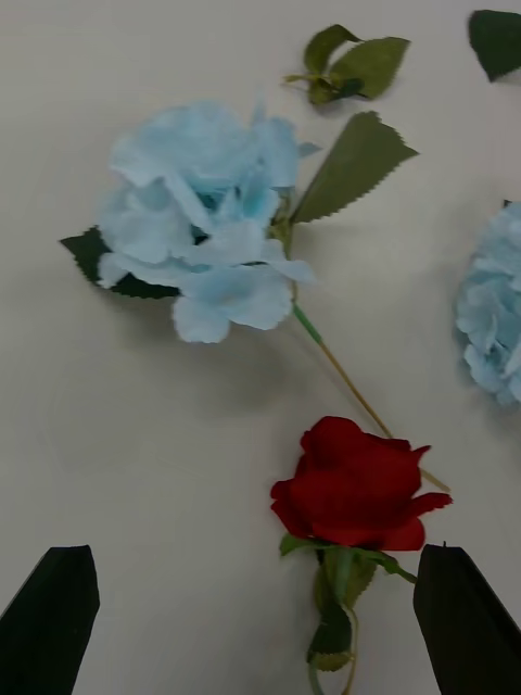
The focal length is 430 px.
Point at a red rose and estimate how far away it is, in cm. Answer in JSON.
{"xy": [341, 481], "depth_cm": 21.2}
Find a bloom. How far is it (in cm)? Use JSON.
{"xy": [488, 305], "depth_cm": 29.1}
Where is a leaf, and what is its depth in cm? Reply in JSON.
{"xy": [364, 153], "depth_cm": 25.5}
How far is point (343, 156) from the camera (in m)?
0.251
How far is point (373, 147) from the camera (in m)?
0.254
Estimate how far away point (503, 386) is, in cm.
30.6
